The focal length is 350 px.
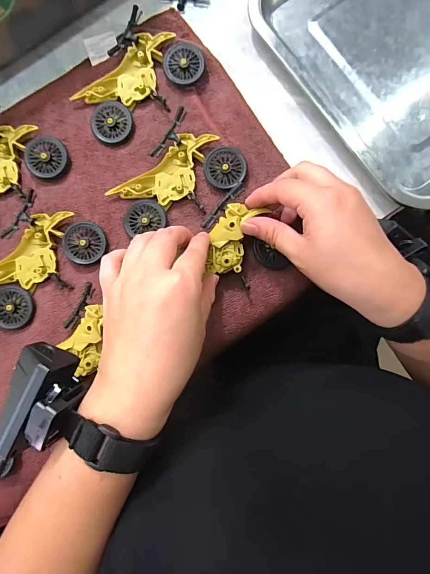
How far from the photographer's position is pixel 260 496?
7.78 inches

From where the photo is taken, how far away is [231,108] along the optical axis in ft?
1.068

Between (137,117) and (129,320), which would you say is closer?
(129,320)

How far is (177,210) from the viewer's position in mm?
317

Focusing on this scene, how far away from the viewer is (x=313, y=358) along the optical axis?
0.421 metres

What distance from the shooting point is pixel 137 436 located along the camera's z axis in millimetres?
215

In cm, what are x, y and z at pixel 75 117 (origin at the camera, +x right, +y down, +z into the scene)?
(-13.0, -15.7, 32.6)

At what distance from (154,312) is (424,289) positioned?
185 millimetres

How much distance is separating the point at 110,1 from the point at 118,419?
1.271ft

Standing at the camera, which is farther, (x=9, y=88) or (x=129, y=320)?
(x=9, y=88)

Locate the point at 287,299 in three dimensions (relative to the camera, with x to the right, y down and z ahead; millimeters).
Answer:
(64, 11, 310)

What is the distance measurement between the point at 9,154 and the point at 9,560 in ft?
1.042

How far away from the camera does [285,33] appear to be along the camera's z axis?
0.332 meters

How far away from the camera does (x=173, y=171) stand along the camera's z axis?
12.33 inches

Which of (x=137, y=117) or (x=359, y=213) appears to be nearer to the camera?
(x=359, y=213)

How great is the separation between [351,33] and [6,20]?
0.309 meters

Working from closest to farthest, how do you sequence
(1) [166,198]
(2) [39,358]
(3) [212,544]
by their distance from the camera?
1. (3) [212,544]
2. (2) [39,358]
3. (1) [166,198]

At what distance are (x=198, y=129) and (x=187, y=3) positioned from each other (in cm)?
13.0

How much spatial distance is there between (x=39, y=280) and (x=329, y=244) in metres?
0.245

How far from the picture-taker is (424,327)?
0.773 ft

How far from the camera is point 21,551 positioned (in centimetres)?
22.8

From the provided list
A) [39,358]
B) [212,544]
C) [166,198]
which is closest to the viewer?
[212,544]

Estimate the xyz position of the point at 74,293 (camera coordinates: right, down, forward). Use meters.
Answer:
(-0.125, 0.006, 0.313)
